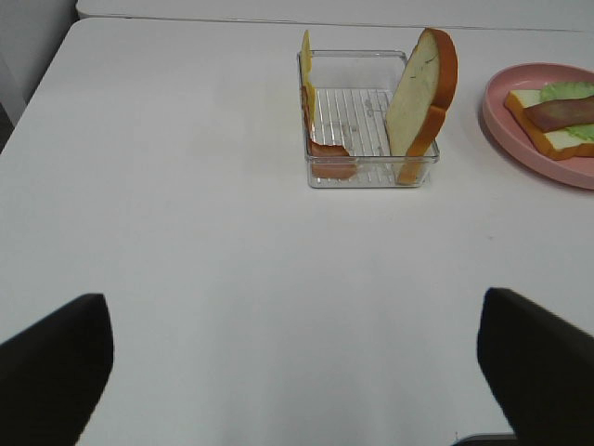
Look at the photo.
the spot at [251, 34] depth (from camera): 666 mm
the spot at [38, 382] camera distance: 88 mm
the spot at [212, 53] compared to the spot at [340, 338], nearer: the spot at [340, 338]
distance from the spot at [251, 34] to the spot at [168, 89]: 168 mm
the spot at [116, 200] distance to camera: 453 mm
camera range to the spot at [200, 176]: 481 mm
